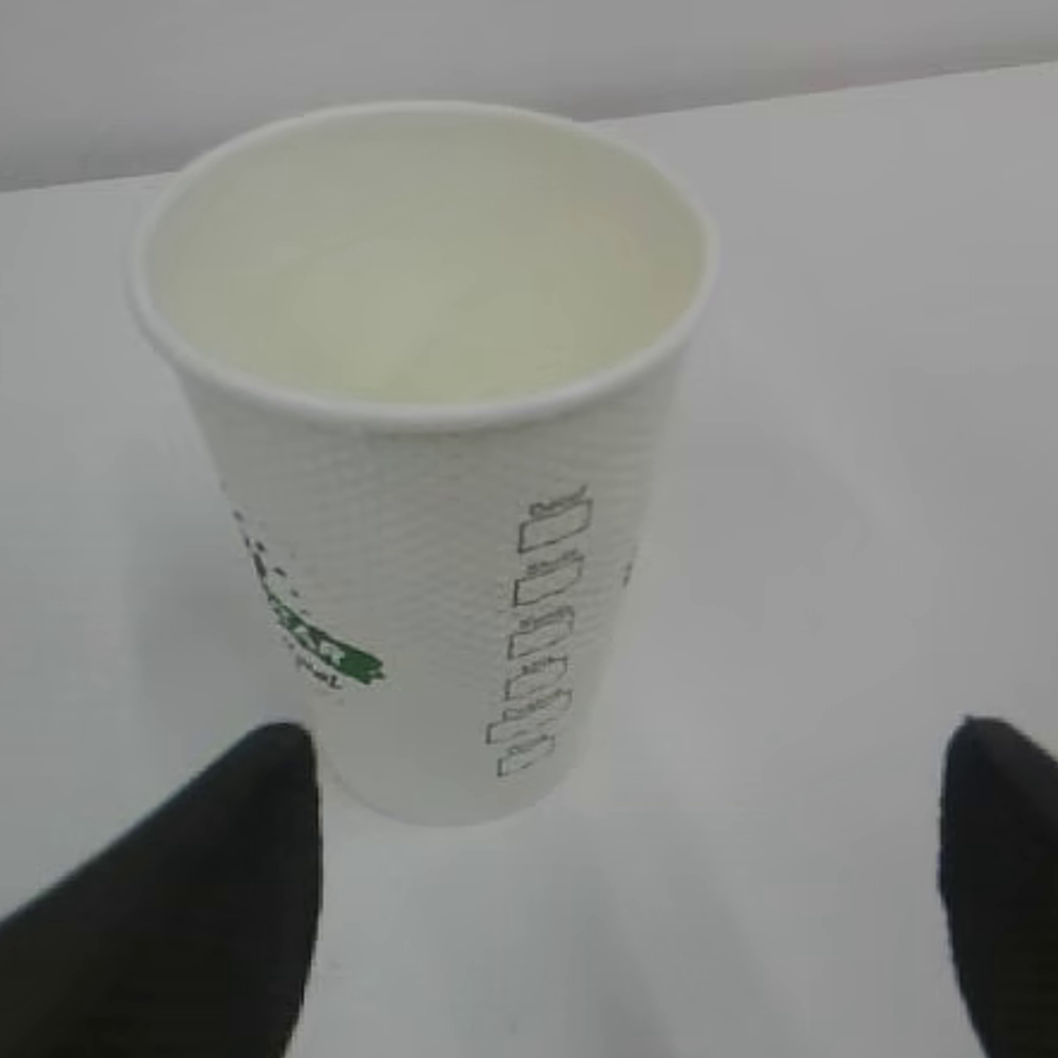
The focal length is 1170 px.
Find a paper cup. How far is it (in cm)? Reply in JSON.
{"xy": [429, 444], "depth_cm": 14.7}
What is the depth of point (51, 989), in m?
0.07
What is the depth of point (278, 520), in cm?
16.7
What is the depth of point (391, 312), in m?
0.22
